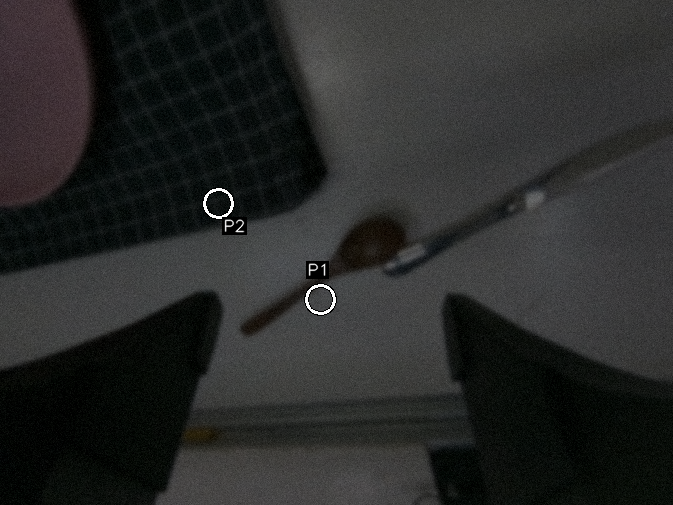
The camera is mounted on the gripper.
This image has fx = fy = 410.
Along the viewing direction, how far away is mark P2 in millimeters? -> Around 275 mm.
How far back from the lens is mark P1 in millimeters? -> 308 mm or so.
